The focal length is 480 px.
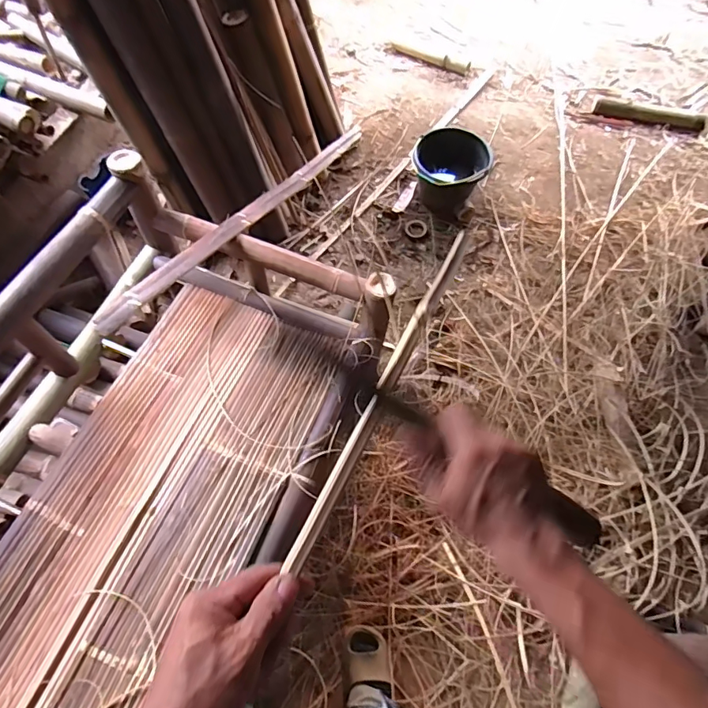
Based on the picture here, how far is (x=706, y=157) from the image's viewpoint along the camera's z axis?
1858 mm

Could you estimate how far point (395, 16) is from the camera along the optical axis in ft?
7.573

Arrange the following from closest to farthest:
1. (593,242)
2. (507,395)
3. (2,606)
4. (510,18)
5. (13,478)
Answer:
(2,606), (13,478), (507,395), (593,242), (510,18)

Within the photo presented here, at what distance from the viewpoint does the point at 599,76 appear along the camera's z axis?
2.109 m

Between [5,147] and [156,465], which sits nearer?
[156,465]

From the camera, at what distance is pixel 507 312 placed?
159.8 cm

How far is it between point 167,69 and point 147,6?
0.139 metres

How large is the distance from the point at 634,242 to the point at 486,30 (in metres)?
1.358

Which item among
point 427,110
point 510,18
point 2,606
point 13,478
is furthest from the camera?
point 510,18

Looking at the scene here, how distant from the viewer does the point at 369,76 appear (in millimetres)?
2142

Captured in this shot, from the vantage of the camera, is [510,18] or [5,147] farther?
[510,18]

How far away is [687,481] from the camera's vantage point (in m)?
1.337

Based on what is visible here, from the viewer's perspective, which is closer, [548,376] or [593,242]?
[548,376]

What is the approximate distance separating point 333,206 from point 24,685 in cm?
157.4

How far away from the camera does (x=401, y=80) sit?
214.1cm

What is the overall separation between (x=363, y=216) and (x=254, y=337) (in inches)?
31.59

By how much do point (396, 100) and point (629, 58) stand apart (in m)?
1.091

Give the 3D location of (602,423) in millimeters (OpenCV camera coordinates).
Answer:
(726, 204, 1397)

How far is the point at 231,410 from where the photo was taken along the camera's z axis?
3.600 feet

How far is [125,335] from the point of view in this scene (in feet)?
4.563

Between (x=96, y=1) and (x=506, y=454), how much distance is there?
4.348 ft

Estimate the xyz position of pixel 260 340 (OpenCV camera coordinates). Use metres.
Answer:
(-0.234, -0.033, 1.192)

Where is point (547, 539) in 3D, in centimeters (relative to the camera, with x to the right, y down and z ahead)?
(14.3, 13.6, 35.1)
